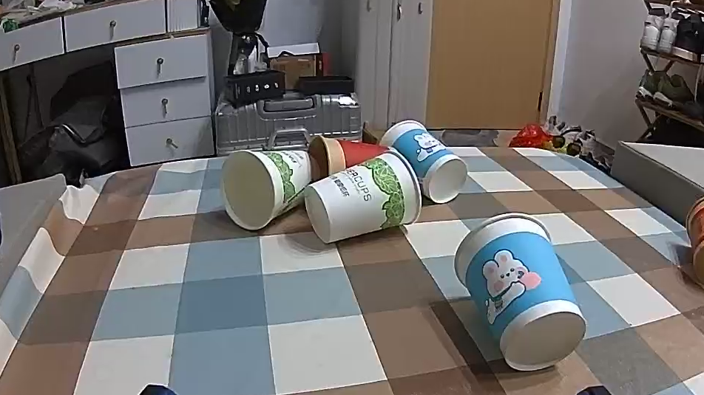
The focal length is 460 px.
Input: From the viewpoint of someone looking out from the camera, is the blue rabbit-print paper cup on their left or right?
1) right
2) left
Output: 1
Input: Would cropping away the right half of this picture keep the blue rabbit-print paper cup in view?
1) no
2) yes
Output: 1
